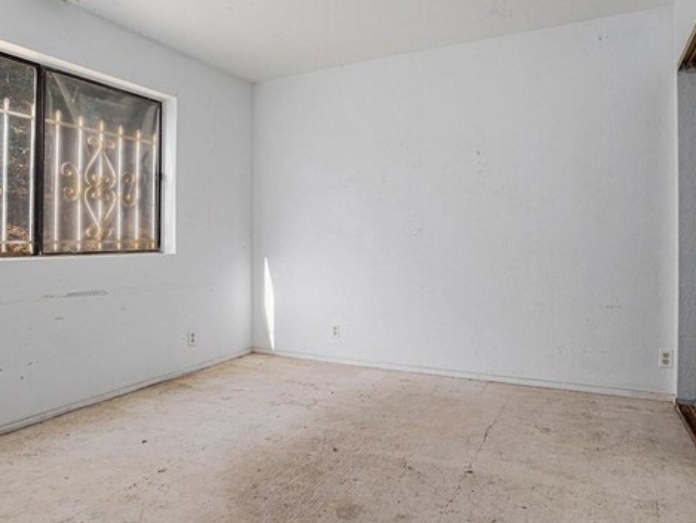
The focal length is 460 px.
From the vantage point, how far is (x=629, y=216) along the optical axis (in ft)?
10.5

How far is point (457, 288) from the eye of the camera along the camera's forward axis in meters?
3.83

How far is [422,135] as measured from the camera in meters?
3.96

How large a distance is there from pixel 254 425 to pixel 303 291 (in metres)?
1.80

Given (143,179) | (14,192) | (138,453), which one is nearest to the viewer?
(138,453)

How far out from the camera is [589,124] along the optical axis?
3.32 meters

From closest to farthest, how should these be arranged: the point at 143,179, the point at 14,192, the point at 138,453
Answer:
the point at 138,453, the point at 14,192, the point at 143,179

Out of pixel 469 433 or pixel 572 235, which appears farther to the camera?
pixel 572 235

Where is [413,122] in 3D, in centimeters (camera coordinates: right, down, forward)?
(58, -121, 400)

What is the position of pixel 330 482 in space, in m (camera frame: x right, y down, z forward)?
(-0.08, 1.05, 2.23)

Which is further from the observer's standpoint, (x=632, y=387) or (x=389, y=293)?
(x=389, y=293)

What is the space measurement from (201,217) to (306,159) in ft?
3.71

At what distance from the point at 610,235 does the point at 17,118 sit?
13.4ft

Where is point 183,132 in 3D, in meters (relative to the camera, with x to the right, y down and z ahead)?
(-1.40, -1.10, 4.08)

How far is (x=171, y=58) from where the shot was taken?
3.98 m

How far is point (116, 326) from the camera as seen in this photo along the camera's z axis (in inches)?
141

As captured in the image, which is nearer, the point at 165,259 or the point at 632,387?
the point at 632,387

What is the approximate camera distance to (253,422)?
9.90 ft

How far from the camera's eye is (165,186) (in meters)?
4.05

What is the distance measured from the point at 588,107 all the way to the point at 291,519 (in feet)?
10.8

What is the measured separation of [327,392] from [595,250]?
7.48 ft

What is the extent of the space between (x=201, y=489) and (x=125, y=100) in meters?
2.98

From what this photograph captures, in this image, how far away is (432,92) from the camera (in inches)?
154
